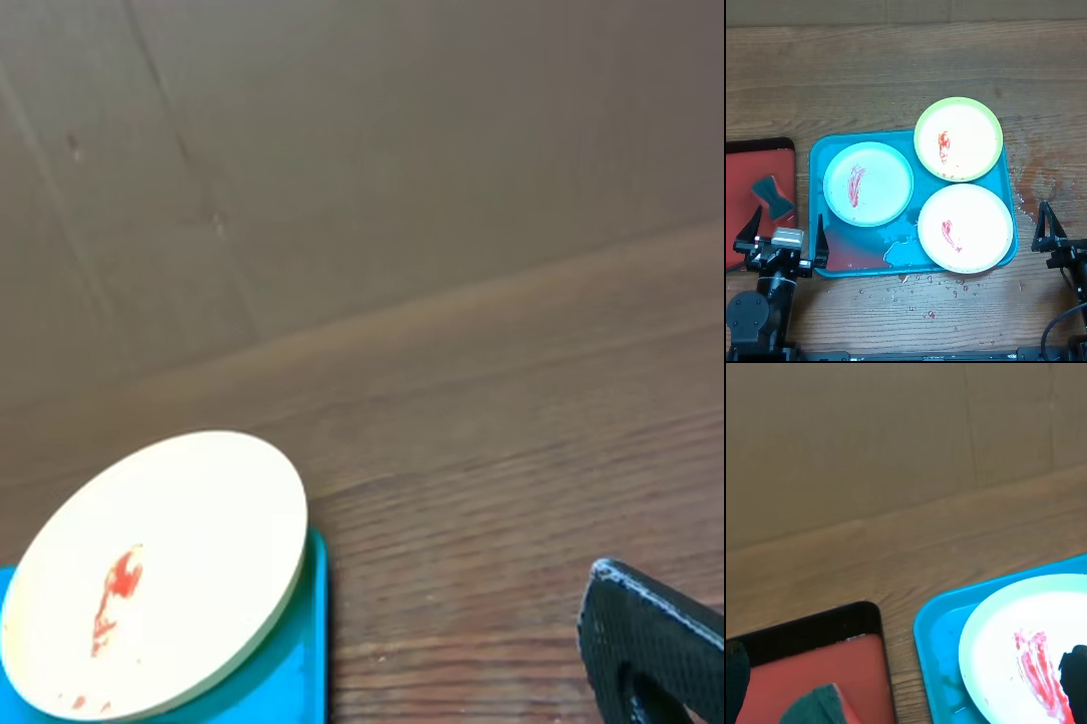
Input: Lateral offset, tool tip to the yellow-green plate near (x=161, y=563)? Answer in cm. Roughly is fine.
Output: 6 centimetres left
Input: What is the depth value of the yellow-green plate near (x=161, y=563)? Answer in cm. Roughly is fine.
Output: Approximately 38 centimetres
